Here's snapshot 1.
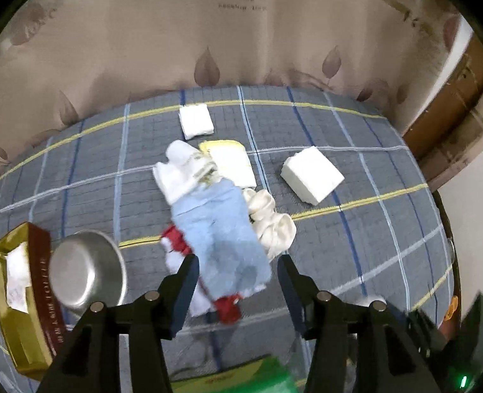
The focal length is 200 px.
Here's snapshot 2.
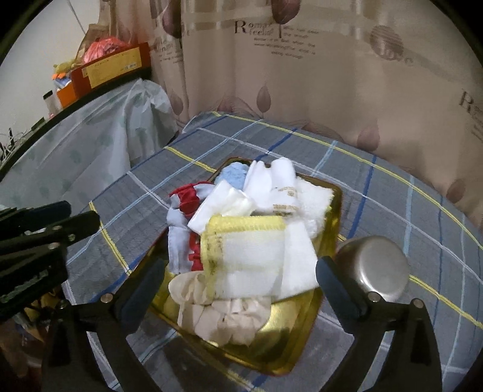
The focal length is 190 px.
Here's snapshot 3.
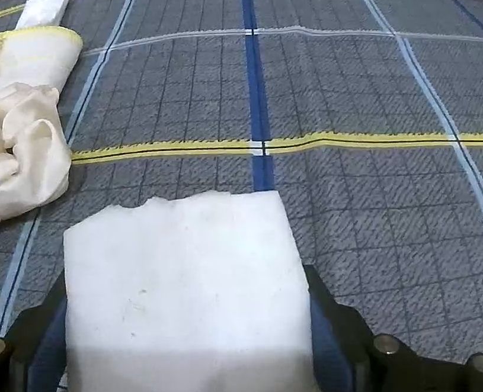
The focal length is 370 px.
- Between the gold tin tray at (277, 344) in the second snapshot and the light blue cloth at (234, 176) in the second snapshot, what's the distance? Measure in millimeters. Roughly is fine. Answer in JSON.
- {"value_mm": 216}
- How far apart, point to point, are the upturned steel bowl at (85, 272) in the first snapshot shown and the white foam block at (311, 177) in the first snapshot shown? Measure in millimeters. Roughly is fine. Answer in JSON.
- {"value_mm": 298}
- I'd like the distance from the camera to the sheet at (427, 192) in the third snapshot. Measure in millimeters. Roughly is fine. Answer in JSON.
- {"value_mm": 147}
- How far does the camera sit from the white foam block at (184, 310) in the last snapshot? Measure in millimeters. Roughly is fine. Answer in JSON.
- {"value_mm": 93}
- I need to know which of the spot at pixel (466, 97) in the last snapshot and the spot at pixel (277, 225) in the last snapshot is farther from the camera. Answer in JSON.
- {"value": "spot at pixel (466, 97) in the last snapshot"}
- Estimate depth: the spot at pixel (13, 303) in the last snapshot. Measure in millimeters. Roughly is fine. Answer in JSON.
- {"value_mm": 123}
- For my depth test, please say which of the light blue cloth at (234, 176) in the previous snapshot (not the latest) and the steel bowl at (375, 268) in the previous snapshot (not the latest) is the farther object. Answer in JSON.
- {"value": "light blue cloth"}
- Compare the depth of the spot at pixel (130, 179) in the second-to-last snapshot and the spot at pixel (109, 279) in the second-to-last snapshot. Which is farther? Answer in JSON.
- {"value": "spot at pixel (130, 179) in the second-to-last snapshot"}
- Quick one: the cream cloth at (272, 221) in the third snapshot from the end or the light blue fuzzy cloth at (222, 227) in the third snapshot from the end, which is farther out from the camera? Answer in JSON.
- {"value": "cream cloth"}
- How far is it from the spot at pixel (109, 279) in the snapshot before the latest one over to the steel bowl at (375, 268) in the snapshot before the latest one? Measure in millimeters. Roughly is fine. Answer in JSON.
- {"value_mm": 331}
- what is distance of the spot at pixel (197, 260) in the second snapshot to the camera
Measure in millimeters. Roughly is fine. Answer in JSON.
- {"value_mm": 184}
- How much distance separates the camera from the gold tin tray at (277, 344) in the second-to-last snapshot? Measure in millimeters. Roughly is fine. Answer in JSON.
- {"value_mm": 148}
